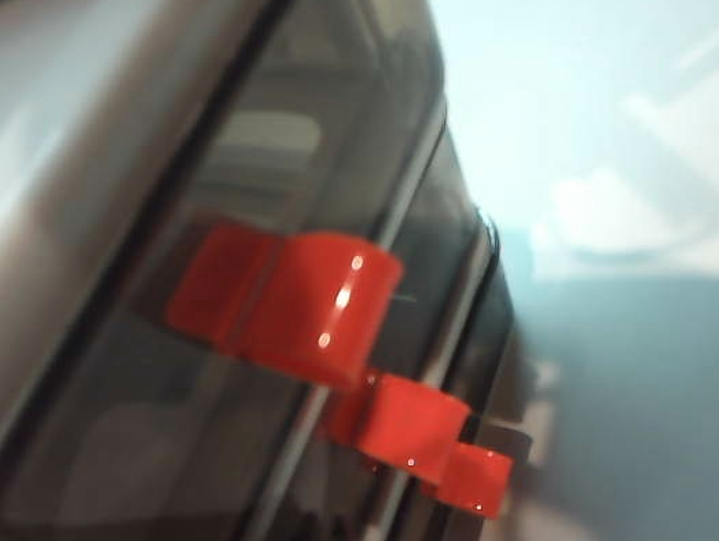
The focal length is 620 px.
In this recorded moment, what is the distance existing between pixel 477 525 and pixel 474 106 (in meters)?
0.151

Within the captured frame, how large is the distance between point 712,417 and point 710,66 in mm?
123

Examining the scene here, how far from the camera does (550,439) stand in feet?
0.561

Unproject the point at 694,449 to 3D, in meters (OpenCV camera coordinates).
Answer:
(0.086, 0.046, 0.157)

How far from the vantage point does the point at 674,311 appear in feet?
0.577

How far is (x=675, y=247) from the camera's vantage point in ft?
0.607

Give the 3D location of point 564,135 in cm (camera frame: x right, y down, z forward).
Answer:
(7.2, -4.7, 21.9)

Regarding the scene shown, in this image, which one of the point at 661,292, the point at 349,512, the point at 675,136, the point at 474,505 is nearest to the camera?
the point at 349,512

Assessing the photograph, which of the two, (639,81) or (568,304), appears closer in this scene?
(568,304)

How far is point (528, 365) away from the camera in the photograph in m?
0.183

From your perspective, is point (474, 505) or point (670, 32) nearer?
point (474, 505)

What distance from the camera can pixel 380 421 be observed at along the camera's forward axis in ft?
0.340

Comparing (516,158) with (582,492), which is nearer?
(582,492)

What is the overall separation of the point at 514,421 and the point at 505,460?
0.114 ft

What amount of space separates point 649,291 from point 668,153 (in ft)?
0.166

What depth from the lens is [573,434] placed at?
169mm

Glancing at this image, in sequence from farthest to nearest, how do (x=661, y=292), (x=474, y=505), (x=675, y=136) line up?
1. (x=675, y=136)
2. (x=661, y=292)
3. (x=474, y=505)

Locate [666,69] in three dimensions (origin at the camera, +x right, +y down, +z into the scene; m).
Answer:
(0.107, -0.070, 0.217)

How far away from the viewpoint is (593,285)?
188 millimetres

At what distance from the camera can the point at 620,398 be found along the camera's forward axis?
170 millimetres

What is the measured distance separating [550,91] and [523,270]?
75mm

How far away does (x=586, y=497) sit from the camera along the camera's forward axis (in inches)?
6.32

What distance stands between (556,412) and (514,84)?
0.128 m
